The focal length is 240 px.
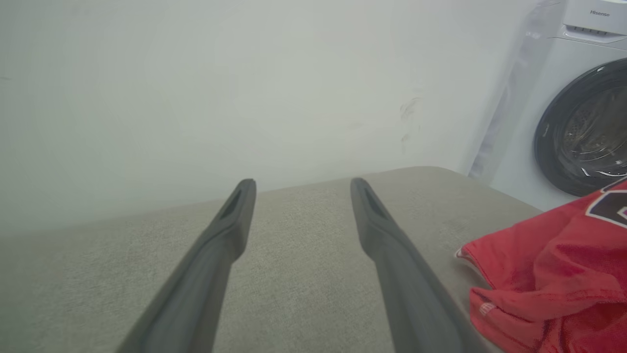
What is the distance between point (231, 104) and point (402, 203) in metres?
0.364

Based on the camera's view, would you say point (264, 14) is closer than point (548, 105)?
Yes

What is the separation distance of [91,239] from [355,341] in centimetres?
31.4

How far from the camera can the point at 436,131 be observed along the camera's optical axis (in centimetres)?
81.1

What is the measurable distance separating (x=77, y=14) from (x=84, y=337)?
16.15 inches

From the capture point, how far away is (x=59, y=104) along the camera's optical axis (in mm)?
345

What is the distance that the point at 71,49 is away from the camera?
0.330 metres

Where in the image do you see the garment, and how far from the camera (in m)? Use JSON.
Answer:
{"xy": [548, 274], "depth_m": 0.187}

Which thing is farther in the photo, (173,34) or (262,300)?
(173,34)

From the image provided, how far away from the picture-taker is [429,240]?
31.2cm

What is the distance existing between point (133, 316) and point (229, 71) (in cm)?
39.5

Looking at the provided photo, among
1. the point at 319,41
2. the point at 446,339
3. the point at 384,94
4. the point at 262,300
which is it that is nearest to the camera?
the point at 446,339

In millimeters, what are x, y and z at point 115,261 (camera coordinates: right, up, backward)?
(-205, -99, -243)

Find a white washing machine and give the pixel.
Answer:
(583, 132)

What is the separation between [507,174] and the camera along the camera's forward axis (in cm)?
91.4

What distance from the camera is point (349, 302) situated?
0.722 ft

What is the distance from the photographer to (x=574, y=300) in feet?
0.516

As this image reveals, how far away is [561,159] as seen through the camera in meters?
0.821

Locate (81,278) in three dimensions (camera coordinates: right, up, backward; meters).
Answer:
(-0.222, -0.107, -0.219)
